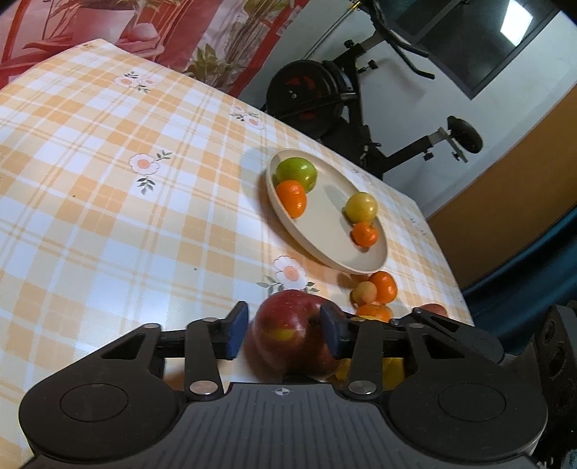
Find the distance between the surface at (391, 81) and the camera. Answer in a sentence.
Relative to the camera, the surface at (391, 81) sits at a depth of 124.8 centimetres.
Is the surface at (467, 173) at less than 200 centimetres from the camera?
yes
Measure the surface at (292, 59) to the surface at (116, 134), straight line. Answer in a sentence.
The surface at (116, 134) lies at a distance from the surface at (292, 59) of about 154.2 centimetres.
